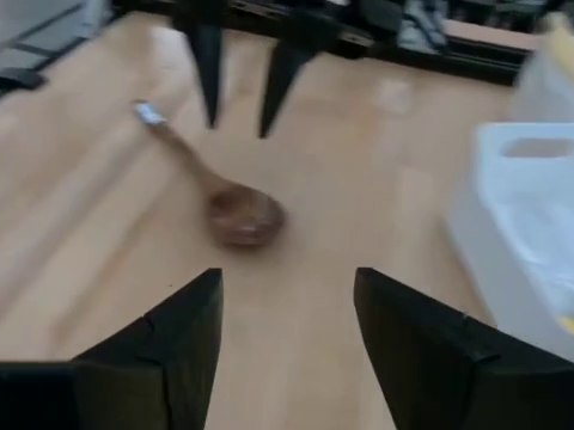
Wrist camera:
What distance separates the surface at (389, 185) from the surface at (521, 309)? Answer: 158mm
How far off is the surface at (164, 83) from whoever took this picture? Answer: 450mm
the depth at the surface at (572, 105)? Answer: 368mm
Please give distance of the surface at (525, 241) from the surface at (11, 183). Answer: 430mm
Depth estimate for the surface at (525, 241), please. Answer: 327mm
If I'm looking through this camera, how far away is the surface at (521, 309)? Answer: 241mm
Check whether the surface at (11, 183) lies at a greater depth than the surface at (224, 329). Reply YES or NO. Answer: YES
